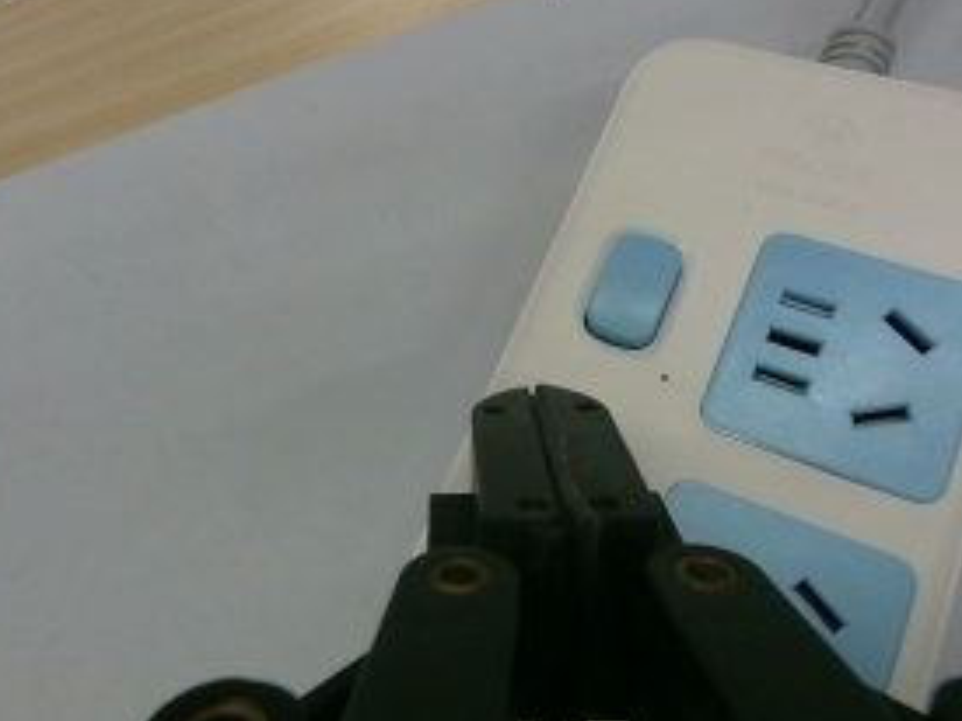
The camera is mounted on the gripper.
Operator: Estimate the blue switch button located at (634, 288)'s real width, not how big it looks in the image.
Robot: ~11 millimeters.
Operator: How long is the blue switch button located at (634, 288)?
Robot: ~18 millimeters.
